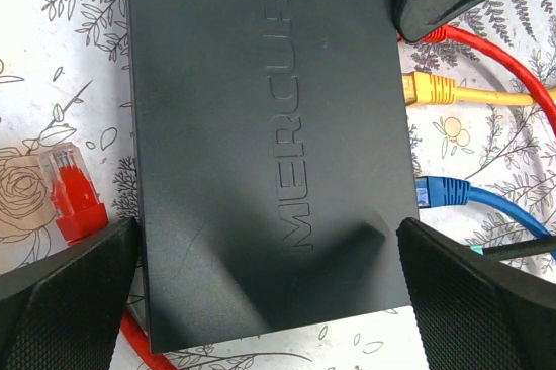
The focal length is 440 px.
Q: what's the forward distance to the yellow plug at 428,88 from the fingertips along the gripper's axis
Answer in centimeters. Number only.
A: 6.3
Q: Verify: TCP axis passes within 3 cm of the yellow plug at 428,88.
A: No
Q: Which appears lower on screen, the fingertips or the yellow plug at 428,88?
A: The fingertips
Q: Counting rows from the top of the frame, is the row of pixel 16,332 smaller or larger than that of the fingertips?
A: Larger
